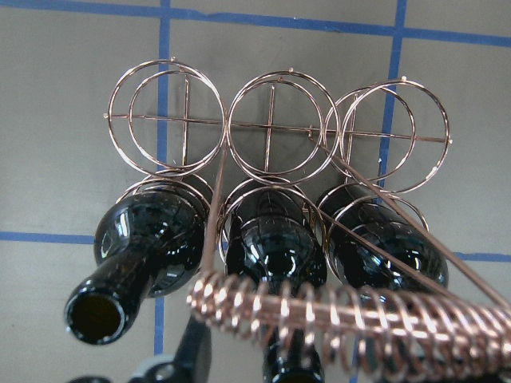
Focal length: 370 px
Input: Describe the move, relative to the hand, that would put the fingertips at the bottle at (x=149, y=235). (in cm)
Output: Left 7.6 cm, then up 2.7 cm, then forward 6.3 cm.
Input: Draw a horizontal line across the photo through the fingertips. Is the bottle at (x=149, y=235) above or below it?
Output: Above.
